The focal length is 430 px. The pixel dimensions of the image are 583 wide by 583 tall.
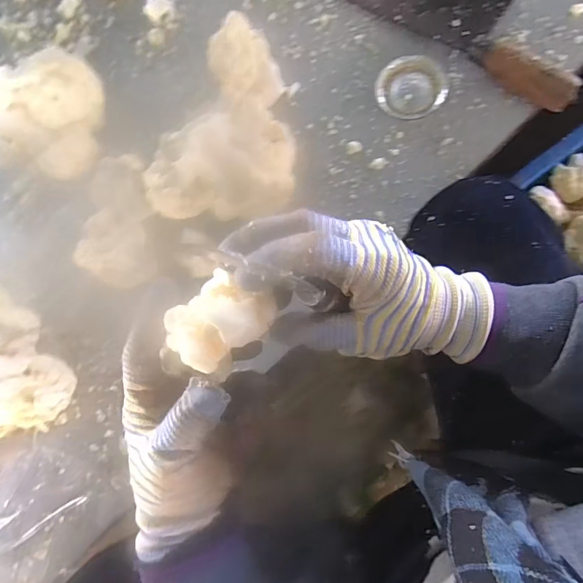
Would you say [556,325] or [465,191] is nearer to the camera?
[556,325]

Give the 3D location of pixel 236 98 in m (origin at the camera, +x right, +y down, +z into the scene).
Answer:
(-0.047, -0.170, 0.394)

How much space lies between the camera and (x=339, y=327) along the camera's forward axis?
23.1 centimetres

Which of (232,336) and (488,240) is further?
(488,240)

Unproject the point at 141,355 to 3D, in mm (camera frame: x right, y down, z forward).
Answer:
(-86, 39, 257)

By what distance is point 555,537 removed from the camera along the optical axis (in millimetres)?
194

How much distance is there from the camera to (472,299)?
24.2 cm

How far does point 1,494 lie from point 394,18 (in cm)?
57.3

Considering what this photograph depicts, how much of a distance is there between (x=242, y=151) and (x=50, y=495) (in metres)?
0.363

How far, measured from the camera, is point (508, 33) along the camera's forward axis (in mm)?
404

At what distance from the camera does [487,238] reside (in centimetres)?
31.8

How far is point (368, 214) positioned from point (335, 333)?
0.664ft

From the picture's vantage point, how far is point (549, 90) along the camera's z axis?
1.202 feet

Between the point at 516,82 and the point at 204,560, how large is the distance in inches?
17.72

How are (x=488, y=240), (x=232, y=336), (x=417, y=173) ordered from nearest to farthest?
1. (x=232, y=336)
2. (x=488, y=240)
3. (x=417, y=173)

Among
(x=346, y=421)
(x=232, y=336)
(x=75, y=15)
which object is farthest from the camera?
(x=346, y=421)

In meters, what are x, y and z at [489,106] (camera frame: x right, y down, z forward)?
(0.188, -0.173, 0.398)

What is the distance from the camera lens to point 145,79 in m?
0.473

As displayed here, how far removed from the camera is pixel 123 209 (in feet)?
1.347

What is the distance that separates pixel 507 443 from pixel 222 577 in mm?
238

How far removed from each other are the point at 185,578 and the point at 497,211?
0.333 meters

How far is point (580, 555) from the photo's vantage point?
0.179 meters

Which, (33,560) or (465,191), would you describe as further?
(33,560)
